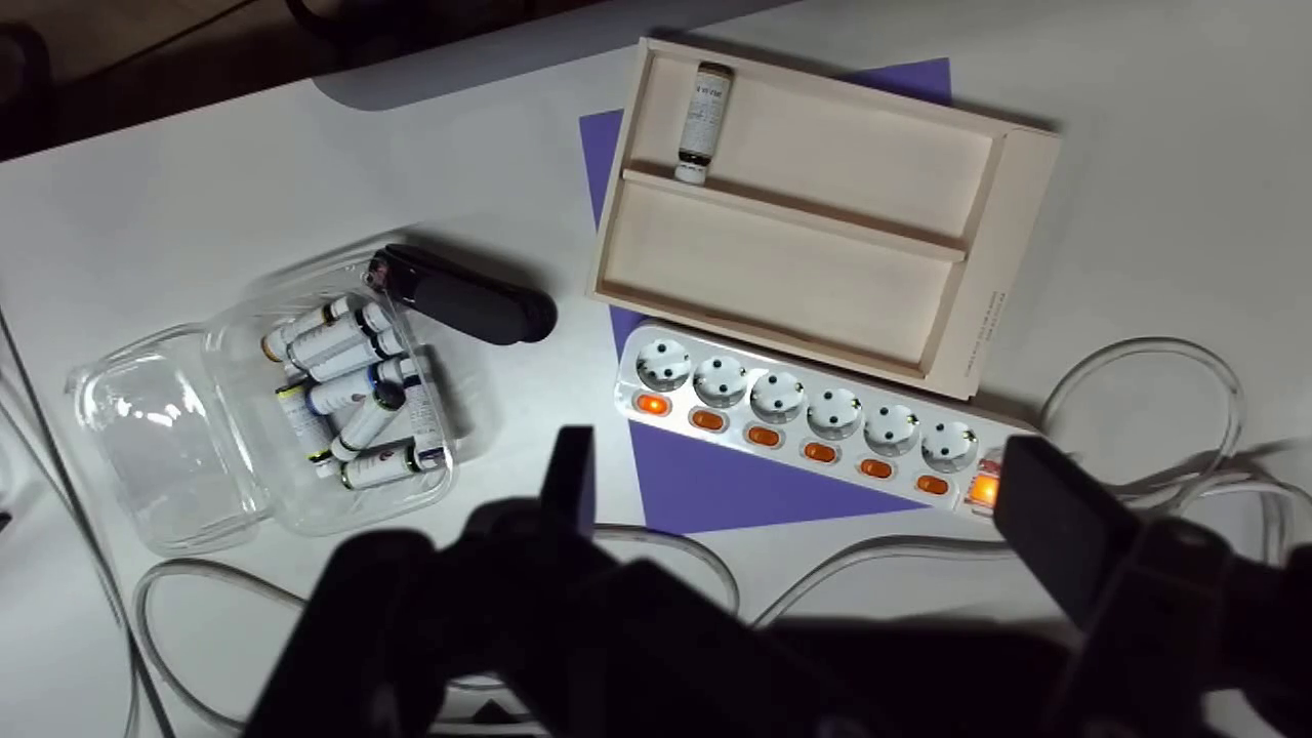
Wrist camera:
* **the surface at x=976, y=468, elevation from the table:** 0.042 m
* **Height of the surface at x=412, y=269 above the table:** 0.039 m
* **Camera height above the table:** 0.562 m
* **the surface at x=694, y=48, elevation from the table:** 0.018 m
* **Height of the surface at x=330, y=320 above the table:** 0.029 m
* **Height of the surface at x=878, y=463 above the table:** 0.041 m
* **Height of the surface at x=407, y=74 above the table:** 0.000 m
